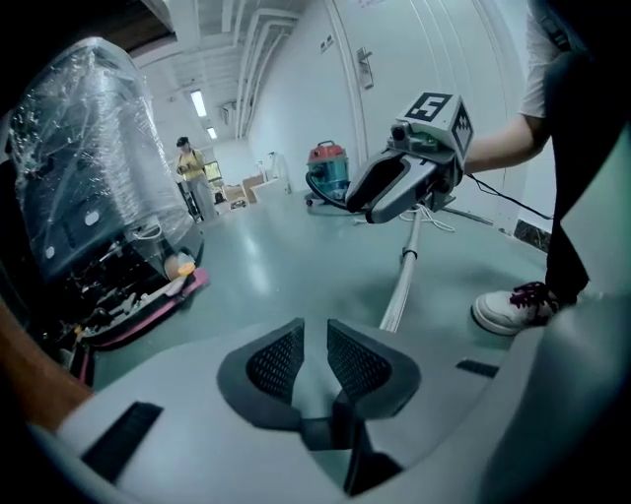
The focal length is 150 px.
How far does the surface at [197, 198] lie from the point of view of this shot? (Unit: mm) 1844 mm
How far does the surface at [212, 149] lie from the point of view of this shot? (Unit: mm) 4510 mm
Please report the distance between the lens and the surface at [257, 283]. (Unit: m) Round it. 0.46 m
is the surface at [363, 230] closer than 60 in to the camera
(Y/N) Y
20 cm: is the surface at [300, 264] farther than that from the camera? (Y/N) Y
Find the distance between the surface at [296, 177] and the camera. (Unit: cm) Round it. 244 cm
